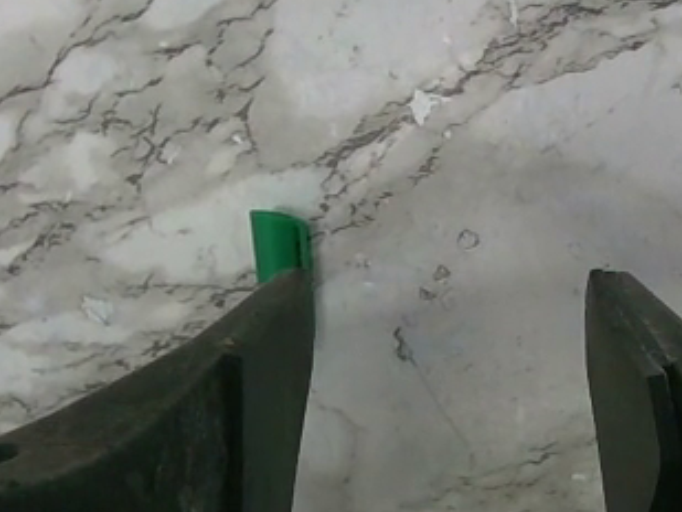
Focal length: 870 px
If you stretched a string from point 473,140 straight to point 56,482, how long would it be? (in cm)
About 16.9cm.
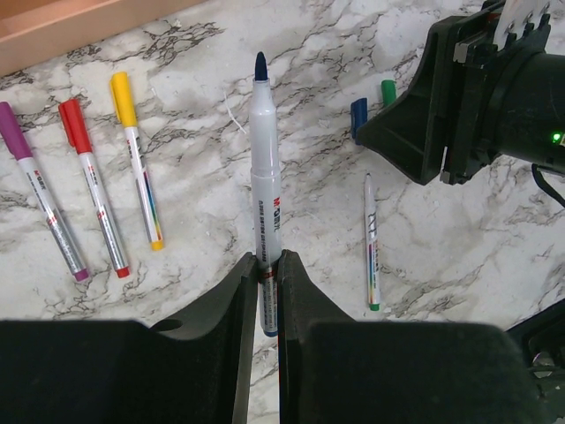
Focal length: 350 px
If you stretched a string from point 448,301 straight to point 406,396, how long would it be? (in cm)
About 37.1cm.
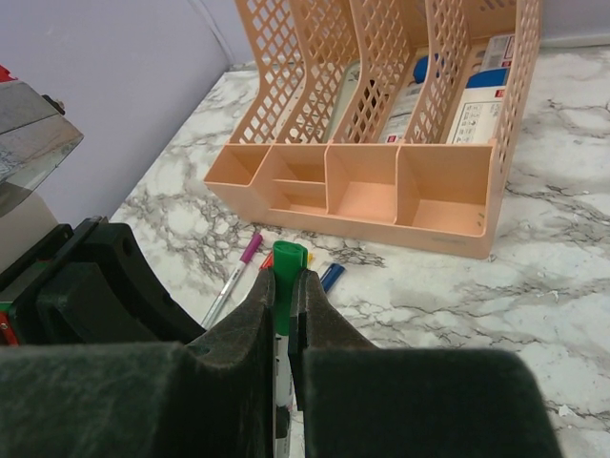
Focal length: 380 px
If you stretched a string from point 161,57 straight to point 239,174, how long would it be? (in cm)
About 40.4cm.
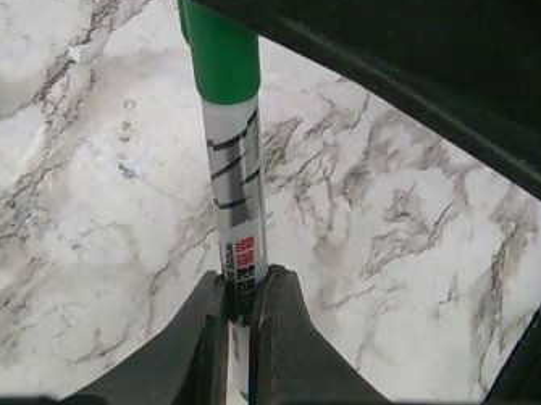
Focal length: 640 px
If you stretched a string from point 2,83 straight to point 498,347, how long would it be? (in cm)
About 33.0cm.
